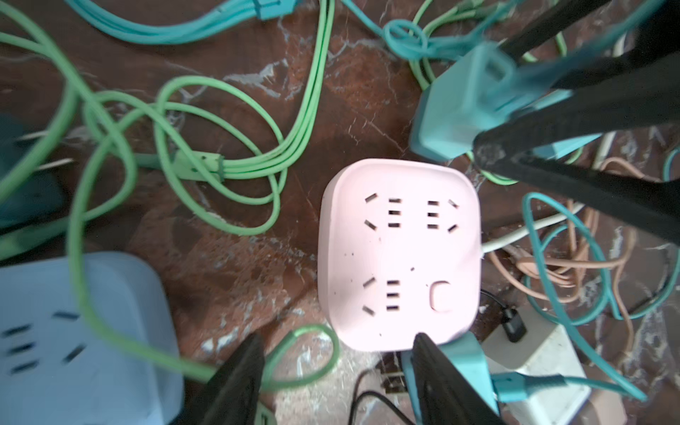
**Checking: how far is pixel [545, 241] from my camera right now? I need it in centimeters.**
20.2 centimeters

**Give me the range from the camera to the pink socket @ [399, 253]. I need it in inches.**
5.2 inches

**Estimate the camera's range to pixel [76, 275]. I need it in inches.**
3.6 inches

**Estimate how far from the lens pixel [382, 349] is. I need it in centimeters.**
12.7 centimeters

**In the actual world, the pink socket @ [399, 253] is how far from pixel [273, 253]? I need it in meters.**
0.073 meters

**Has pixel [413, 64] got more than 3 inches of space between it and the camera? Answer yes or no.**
Yes

